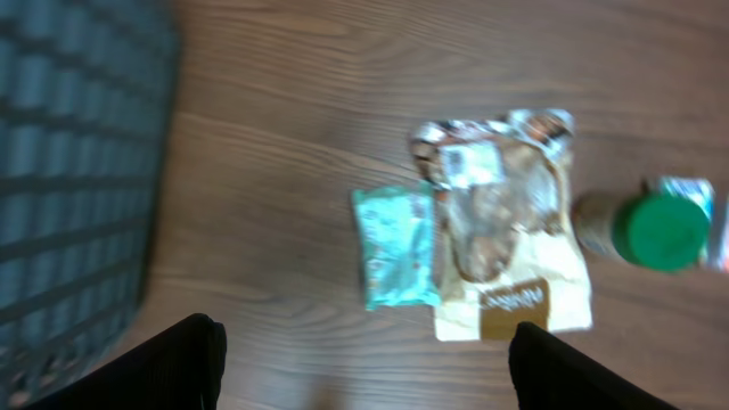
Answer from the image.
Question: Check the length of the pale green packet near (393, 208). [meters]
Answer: 0.114m

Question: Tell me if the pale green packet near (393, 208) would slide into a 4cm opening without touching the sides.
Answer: No

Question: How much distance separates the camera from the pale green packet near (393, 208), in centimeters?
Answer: 35.9cm

